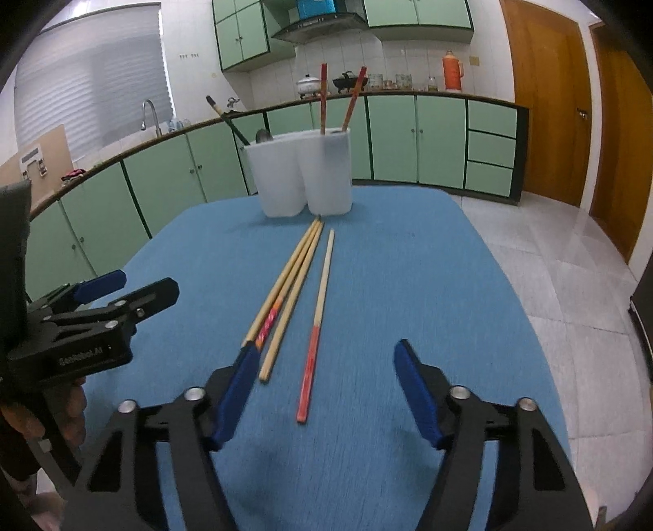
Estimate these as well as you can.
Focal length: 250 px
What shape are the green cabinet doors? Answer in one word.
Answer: rectangular
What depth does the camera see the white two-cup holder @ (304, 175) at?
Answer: Roughly 340 mm.
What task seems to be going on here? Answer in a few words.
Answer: putting chopsticks into a holder
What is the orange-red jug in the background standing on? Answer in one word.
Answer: counter
